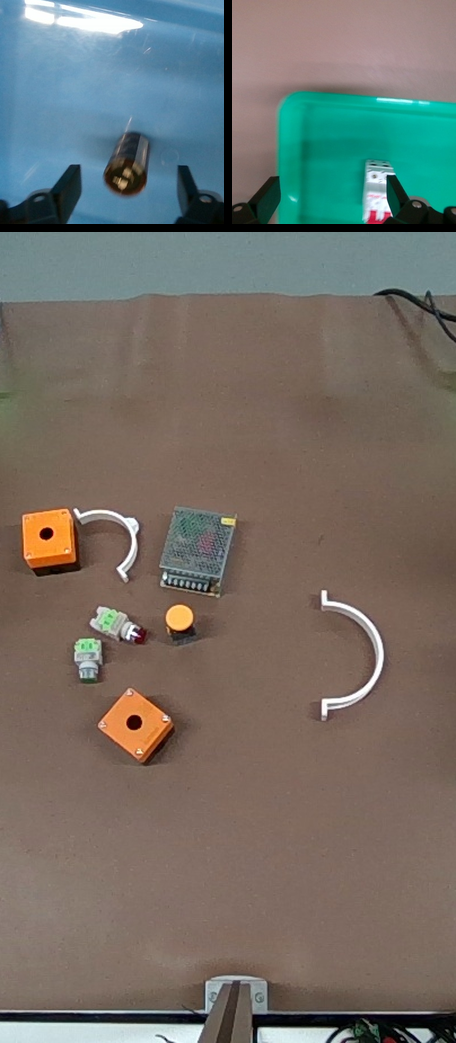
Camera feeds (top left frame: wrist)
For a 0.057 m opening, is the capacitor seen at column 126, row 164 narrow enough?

Yes.

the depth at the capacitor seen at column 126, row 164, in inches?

5.9 in.

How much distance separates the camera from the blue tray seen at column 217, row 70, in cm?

17.7 cm.

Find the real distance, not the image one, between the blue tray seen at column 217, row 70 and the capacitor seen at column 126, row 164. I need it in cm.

9.8 cm.

